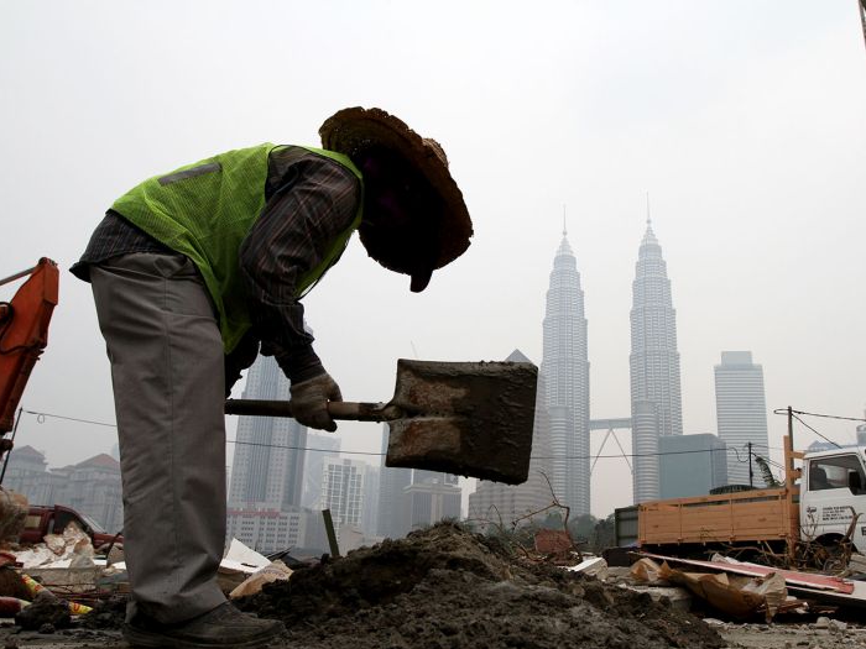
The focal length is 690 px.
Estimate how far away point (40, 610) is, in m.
2.754
